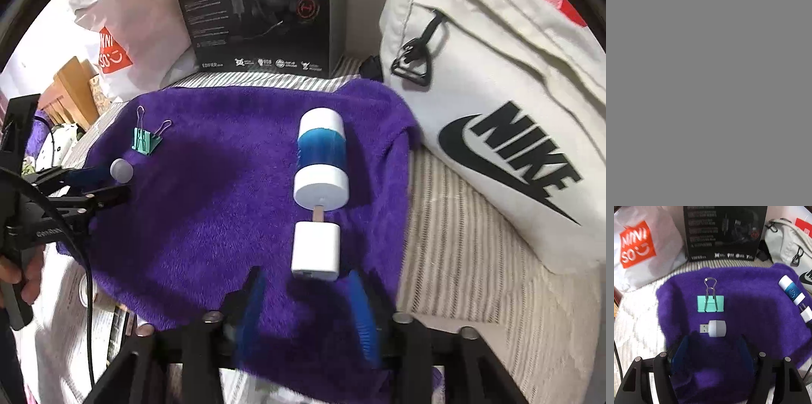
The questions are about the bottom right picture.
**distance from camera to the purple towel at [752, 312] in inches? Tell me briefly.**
Looks like 6.0 inches.

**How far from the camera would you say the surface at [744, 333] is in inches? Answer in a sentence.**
The depth is 5.2 inches.

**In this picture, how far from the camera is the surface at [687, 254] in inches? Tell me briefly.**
Roughly 9.1 inches.

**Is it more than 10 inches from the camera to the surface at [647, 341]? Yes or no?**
No.

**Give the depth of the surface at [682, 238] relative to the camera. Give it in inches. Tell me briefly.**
Maybe 7.4 inches.

